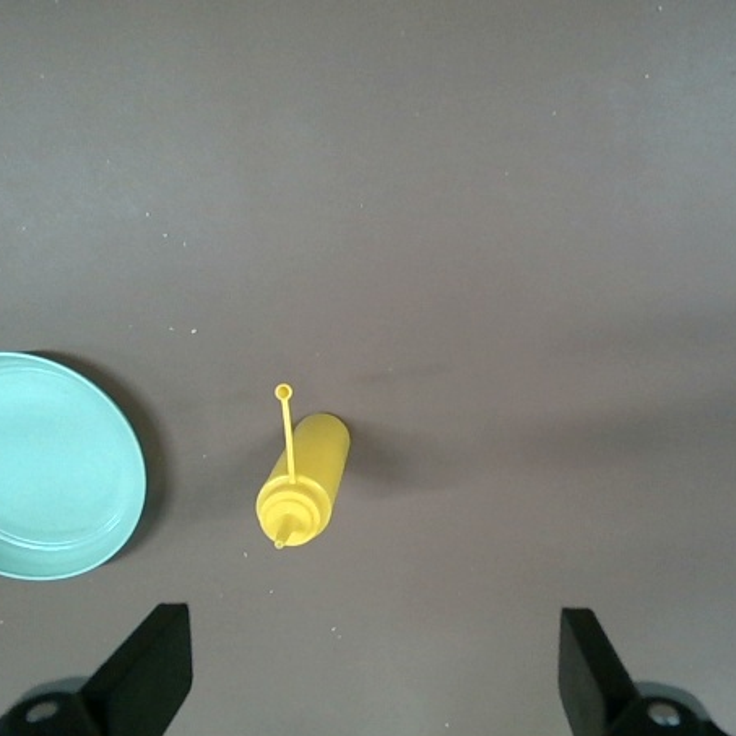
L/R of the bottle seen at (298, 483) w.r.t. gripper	Left.
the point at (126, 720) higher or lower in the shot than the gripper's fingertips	Lower.
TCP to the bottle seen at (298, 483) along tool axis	228 mm.
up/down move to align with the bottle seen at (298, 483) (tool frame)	23 mm down.
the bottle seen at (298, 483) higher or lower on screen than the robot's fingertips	Higher.
